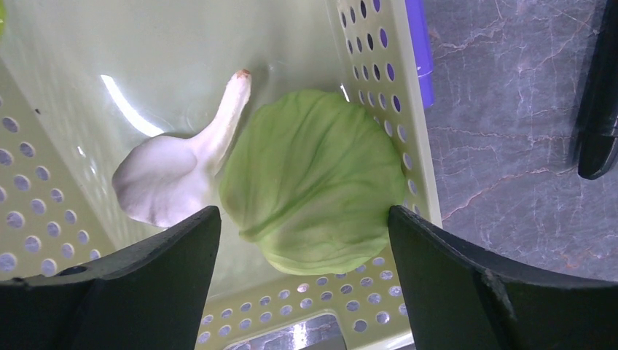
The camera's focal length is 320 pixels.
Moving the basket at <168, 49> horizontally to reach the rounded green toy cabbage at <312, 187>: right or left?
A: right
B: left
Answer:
A
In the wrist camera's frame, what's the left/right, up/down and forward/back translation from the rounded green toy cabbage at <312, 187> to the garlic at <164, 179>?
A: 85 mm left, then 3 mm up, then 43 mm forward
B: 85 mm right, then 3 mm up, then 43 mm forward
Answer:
A
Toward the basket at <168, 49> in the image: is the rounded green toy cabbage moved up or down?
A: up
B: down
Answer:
A
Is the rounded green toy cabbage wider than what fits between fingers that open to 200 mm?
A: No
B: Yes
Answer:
A
